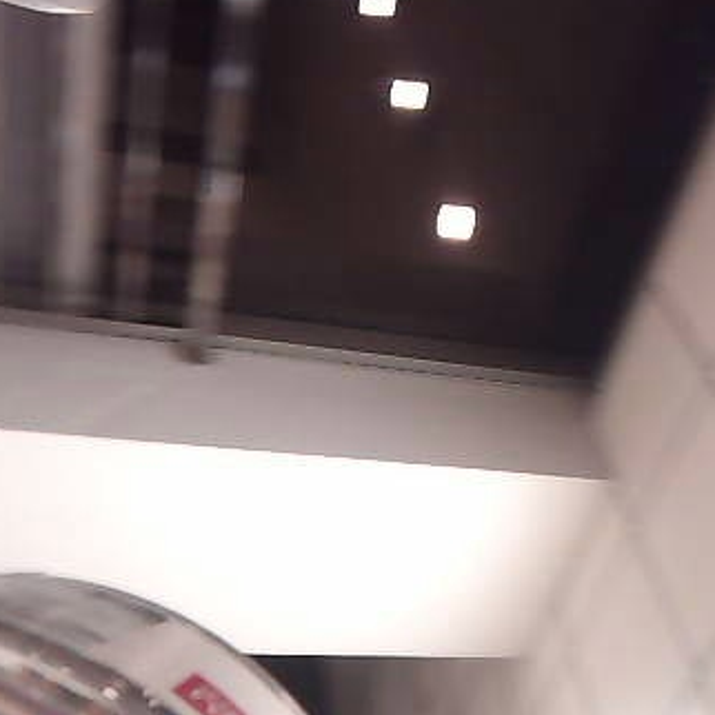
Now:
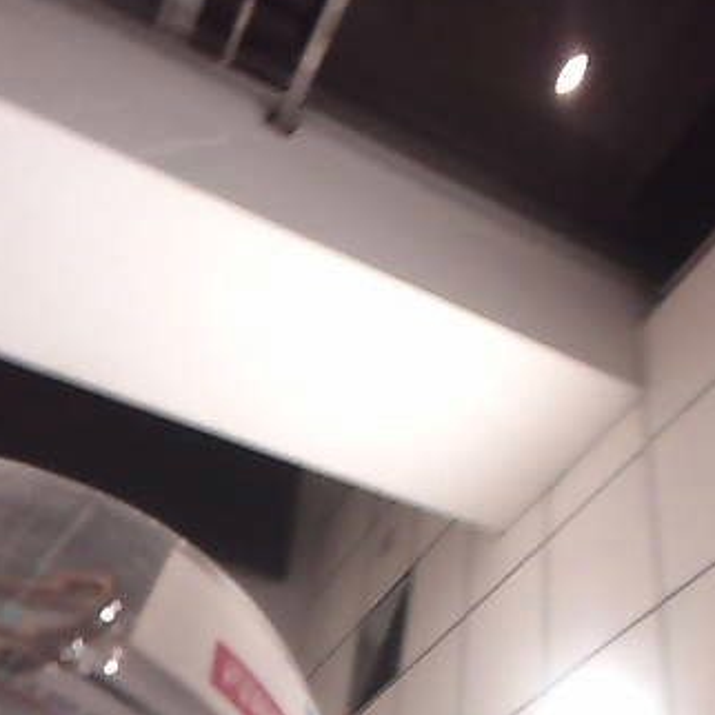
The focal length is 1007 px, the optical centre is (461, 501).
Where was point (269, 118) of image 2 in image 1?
[184, 356]
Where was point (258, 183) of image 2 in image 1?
[188, 413]
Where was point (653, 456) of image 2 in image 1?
[641, 536]
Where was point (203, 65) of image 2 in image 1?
[105, 330]
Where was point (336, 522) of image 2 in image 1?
[372, 702]
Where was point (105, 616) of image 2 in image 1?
moved
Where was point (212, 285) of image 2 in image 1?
[174, 520]
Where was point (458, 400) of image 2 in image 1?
[440, 547]
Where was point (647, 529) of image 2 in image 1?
[660, 608]
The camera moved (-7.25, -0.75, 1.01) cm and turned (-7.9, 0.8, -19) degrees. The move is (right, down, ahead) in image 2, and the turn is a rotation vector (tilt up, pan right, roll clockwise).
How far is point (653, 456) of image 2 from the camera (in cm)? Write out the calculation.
Same point in image 1: (641, 536)
Lens distortion: small
With the camera's turn undone = (641, 536) rotated by (7.9, -0.8, 19) degrees = (629, 454)
Disparity in x = 629 - 653 = -24 px
Pixels from centre = 629 - 461 = 168 px
Depth = (focal length * move right - pixels from centre * move ahead) / disparity = (1007 * (-7.25) - 168 * 1.01) / (-24) = (-7300.75 - 169.68) / (-24) = -7470.43 / (-24) = 311.3 cm
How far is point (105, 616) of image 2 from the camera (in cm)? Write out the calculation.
Same point in image 1: it moved, so can't triangulate
Depth by eye: about 9.4 cm
